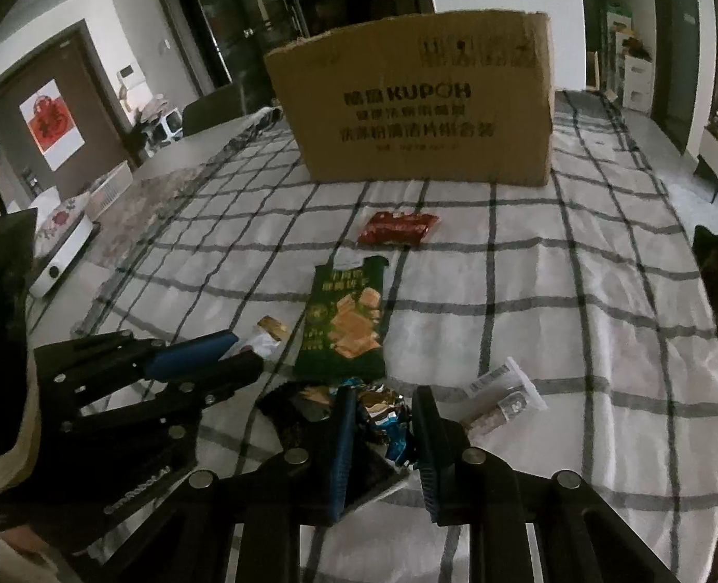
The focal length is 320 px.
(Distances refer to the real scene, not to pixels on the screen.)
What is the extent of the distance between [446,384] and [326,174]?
0.243 metres

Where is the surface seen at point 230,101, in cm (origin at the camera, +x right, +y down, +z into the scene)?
(-41.0, -59.1, 81.3)

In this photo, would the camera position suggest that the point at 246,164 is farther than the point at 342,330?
Yes

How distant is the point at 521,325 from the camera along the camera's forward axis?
0.161m

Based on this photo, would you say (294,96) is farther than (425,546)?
Yes

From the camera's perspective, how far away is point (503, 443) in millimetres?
125

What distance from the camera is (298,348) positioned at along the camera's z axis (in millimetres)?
192

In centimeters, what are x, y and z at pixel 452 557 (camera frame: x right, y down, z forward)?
(3.7, 11.3, 9.6)

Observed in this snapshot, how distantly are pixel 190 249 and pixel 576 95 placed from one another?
1.996 feet

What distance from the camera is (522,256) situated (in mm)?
192

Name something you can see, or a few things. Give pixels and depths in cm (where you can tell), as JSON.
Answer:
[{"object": "crinkled blue-and-silver wrapper", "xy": [387, 413], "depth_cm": 10.5}, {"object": "green bag", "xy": [347, 320], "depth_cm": 18.1}, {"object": "clear-wrapped bar", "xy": [503, 400]}, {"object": "dark pack", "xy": [295, 408], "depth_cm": 14.7}]

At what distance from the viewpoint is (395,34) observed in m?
0.174

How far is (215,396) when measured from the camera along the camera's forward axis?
0.130 m

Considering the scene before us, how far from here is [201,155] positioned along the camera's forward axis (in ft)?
2.074

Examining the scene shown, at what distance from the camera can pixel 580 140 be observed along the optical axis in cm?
27.6

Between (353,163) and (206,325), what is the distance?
195mm

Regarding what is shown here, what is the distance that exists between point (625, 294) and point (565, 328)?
0.179ft

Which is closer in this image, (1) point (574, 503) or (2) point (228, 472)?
(1) point (574, 503)
